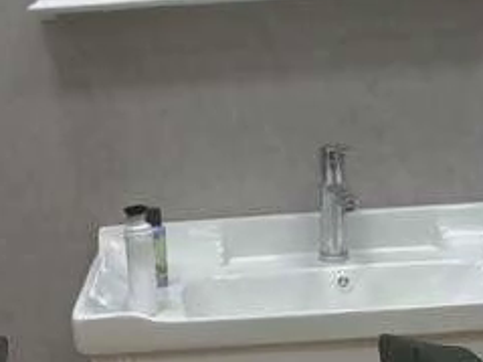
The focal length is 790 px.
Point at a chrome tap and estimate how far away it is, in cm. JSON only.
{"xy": [338, 199], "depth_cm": 127.8}
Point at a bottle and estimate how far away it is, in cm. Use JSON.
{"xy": [140, 237], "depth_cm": 103.5}
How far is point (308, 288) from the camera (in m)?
1.264
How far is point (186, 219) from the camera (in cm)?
138.1
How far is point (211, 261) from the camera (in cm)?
131.8
